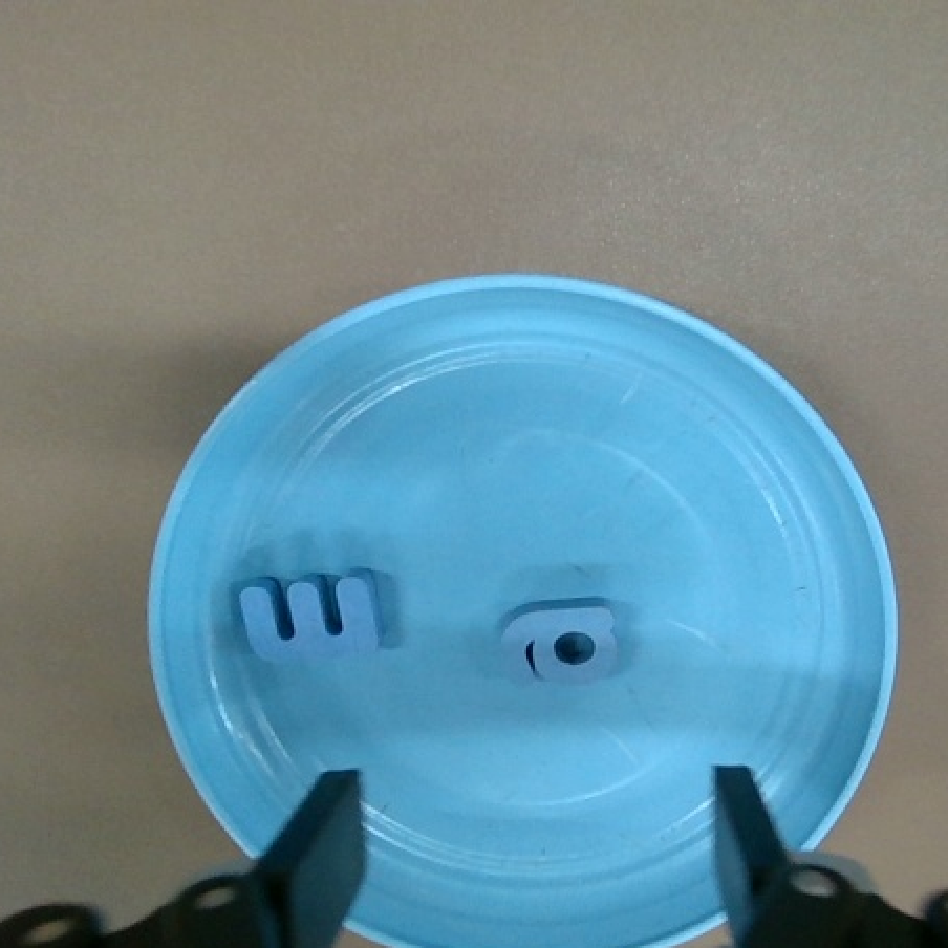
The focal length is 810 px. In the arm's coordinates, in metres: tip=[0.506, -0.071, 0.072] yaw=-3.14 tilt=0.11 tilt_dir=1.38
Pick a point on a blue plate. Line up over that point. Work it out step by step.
Blue plate: at (504, 445)
Going straight down, the gripper lands at: (554, 663)
Offset right in the picture ≈ -0.013 m
Offset up in the picture ≈ 0.062 m
Picture right, in the arm's axes = (cos(yaw), sin(yaw)) = (cos(-3.14), sin(-3.14)) = (-1.000, -0.002)
Picture up, in the arm's axes = (-sin(yaw), cos(yaw)) = (0.002, -1.000)
Move = offset right × picture right + offset up × picture up = -0.013 × (-1.000, -0.002) + 0.062 × (0.002, -1.000) = (0.013, -0.062) m
New position = tip + move = (0.506, -0.071) + (0.013, -0.062) = (0.519, -0.133) m
Distance to move = √(0.013² + (-0.062)²) = 0.063 m
Lined up before the move (within 0.02 m)? 0.063 ≥ 0.02, so no
